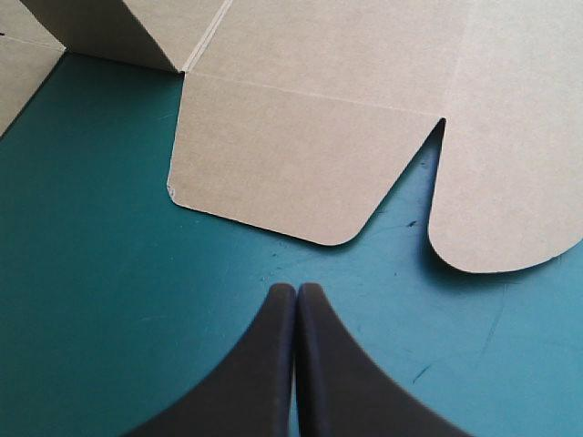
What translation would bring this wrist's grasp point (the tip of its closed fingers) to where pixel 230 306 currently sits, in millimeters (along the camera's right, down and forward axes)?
(-34, 27, 122)

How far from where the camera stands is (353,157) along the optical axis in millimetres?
280

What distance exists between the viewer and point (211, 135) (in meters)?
0.299

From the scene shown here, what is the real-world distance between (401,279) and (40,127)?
262mm

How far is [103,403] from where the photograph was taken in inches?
8.91

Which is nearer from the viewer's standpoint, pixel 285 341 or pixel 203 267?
pixel 285 341

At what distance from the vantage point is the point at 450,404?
213 mm

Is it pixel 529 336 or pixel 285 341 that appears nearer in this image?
pixel 285 341

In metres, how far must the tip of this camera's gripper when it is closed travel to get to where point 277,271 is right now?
0.130

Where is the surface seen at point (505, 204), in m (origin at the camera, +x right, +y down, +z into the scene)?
(0.120, 0.004, 0.253)

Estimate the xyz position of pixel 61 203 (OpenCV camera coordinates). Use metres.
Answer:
(-0.144, 0.004, 0.285)

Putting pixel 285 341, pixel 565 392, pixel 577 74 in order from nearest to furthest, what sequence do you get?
1. pixel 285 341
2. pixel 565 392
3. pixel 577 74

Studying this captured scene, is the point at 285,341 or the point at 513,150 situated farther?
the point at 513,150

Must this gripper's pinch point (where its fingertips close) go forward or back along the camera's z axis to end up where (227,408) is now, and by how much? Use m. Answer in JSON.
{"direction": "back", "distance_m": 0.057}

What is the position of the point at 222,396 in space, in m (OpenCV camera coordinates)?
(-0.010, 0.031, 0.069)

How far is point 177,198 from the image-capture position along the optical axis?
27.8 centimetres

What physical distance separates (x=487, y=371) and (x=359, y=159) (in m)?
0.134

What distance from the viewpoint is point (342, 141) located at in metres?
0.287

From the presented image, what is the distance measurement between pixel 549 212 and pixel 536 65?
0.376 feet

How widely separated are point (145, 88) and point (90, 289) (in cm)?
14.8

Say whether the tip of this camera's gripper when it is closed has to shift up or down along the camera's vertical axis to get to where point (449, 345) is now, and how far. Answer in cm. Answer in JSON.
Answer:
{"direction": "down", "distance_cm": 4.2}

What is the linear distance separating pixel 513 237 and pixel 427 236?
0.044 metres

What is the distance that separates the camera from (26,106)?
32.8 centimetres

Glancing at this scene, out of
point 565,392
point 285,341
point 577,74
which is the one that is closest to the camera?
point 285,341

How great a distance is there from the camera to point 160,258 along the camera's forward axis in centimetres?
26.2

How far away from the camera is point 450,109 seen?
0.290 meters

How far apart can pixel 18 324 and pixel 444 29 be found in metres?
0.334
